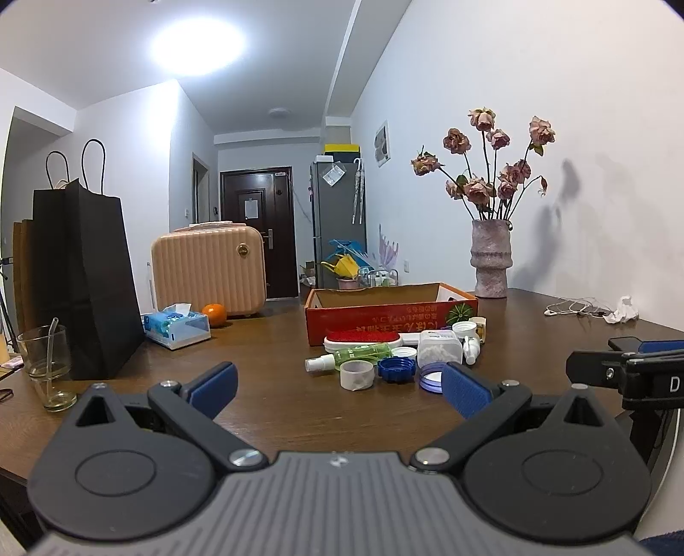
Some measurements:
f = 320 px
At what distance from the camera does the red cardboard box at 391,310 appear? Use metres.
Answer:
Approximately 0.575 m
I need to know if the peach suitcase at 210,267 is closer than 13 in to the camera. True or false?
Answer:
False
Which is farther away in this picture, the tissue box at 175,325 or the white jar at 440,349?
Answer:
The tissue box
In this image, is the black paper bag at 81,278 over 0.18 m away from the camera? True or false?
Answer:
True
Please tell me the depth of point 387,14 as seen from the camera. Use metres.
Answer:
Approximately 1.691 m
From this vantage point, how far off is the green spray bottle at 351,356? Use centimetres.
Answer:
Approximately 45.5 cm
